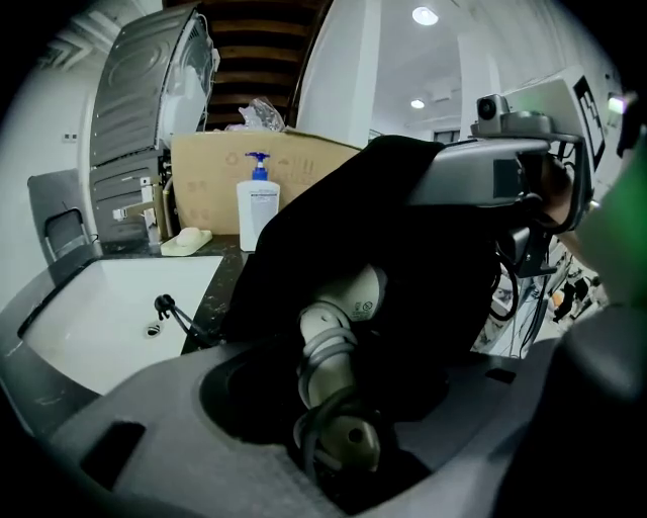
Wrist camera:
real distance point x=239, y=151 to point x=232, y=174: 0.06 metres.
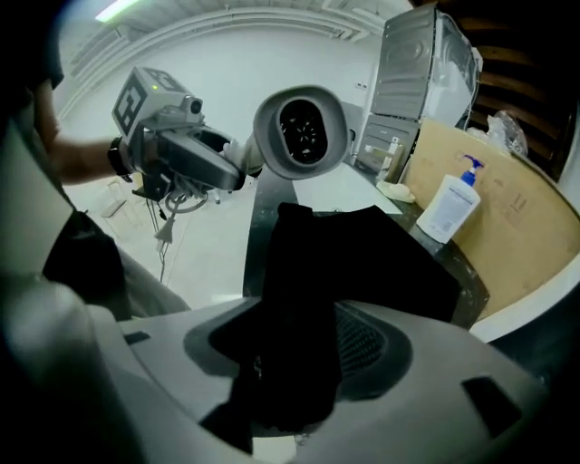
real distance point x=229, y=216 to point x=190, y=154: 1.65 metres.
